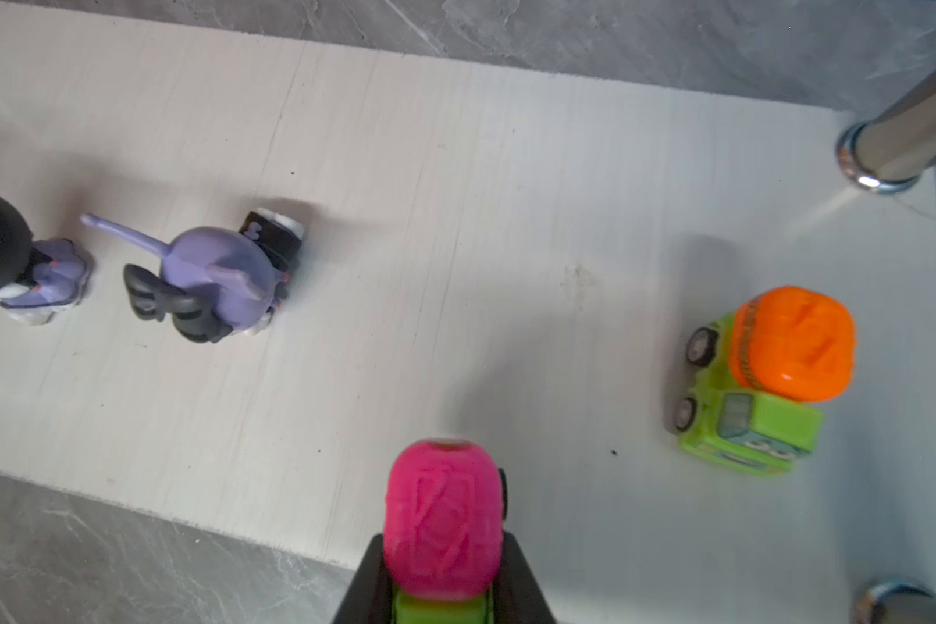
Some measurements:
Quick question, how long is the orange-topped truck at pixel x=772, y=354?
54 mm

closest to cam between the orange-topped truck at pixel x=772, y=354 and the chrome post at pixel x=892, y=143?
The orange-topped truck

